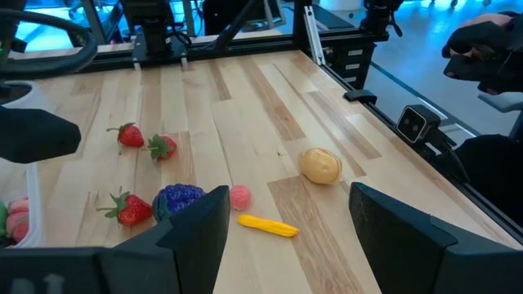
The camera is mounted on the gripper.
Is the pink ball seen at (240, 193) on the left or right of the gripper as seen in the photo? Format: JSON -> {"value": "left"}
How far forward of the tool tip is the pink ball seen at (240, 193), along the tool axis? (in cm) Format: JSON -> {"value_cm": 17.4}
